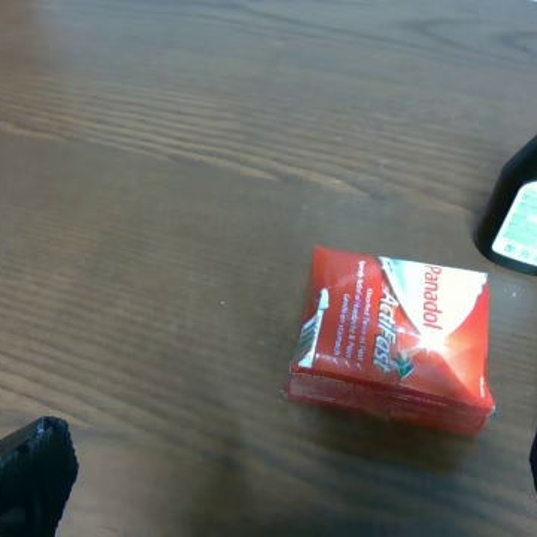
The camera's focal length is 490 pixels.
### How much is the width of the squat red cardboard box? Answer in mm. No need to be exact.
79

